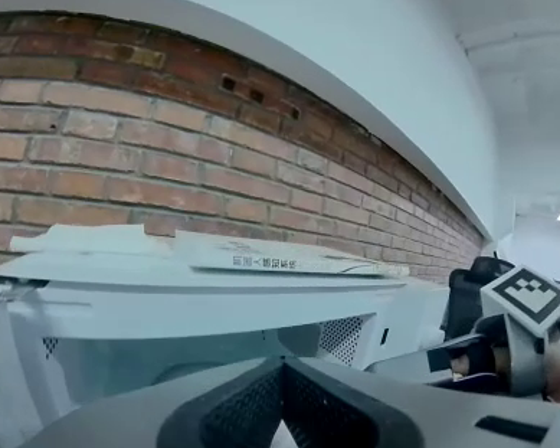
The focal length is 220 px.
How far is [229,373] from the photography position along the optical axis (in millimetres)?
82

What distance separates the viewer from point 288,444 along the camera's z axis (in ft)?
0.59

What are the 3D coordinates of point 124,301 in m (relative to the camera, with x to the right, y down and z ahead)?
(-0.078, 0.037, 0.091)

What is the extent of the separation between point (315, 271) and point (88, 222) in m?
0.44

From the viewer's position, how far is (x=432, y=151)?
0.77m

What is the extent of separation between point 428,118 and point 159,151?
0.93 m

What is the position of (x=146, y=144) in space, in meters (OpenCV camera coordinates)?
(-0.270, -0.166, 0.397)

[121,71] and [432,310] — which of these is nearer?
[432,310]

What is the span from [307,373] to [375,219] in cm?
80.6

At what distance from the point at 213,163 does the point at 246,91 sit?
20.6 cm

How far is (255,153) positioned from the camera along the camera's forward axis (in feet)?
1.73

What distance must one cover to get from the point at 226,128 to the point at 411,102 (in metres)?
0.64

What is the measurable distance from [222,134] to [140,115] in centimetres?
18.0

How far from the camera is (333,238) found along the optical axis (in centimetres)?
68.3

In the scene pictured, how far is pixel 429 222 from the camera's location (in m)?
1.10

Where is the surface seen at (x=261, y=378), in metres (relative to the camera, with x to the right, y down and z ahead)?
(-0.008, 0.066, 0.079)

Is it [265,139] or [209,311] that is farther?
[265,139]

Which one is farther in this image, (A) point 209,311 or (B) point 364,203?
(B) point 364,203

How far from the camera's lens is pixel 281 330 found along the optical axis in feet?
1.17

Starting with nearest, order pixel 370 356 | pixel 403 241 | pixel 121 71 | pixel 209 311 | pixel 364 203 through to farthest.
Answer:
1. pixel 209 311
2. pixel 370 356
3. pixel 121 71
4. pixel 364 203
5. pixel 403 241

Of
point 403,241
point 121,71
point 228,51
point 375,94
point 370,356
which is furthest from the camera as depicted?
point 403,241

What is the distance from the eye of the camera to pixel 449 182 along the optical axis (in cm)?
91.1

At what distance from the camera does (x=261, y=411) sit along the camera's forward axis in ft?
0.25
